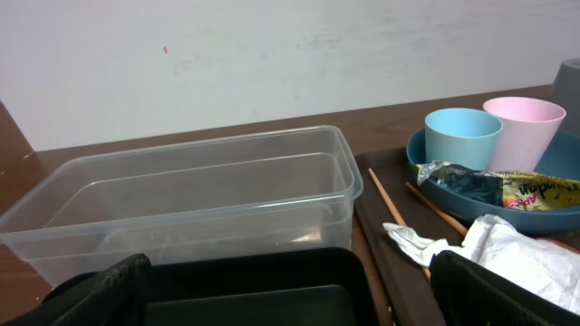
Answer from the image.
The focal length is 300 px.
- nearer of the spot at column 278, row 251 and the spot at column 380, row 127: the spot at column 278, row 251
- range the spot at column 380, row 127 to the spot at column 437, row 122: 19.2 cm
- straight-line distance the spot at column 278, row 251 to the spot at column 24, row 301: 27.2 cm
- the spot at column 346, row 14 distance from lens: 53.0 cm
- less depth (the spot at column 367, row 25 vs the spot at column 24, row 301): the spot at column 24, row 301
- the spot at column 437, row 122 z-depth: 35.0 cm
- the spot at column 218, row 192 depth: 37.6 cm
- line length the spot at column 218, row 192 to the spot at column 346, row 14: 39.3 cm
